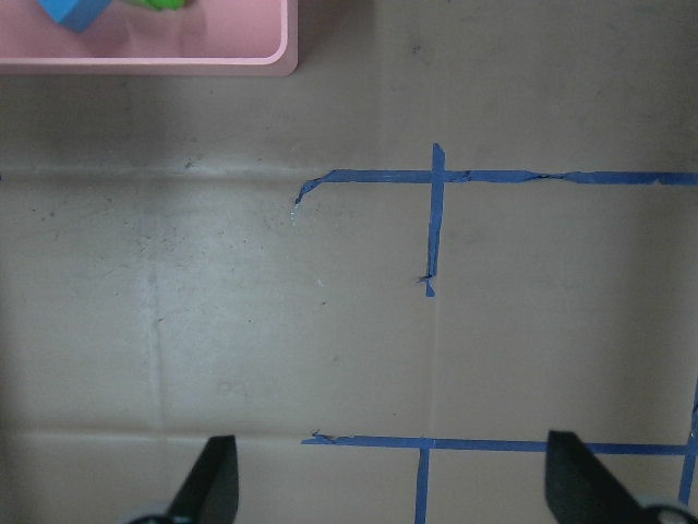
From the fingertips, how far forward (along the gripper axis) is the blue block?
24.6 centimeters.
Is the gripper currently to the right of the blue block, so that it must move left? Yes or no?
Yes.
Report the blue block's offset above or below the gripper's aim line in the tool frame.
21.8 centimeters up.
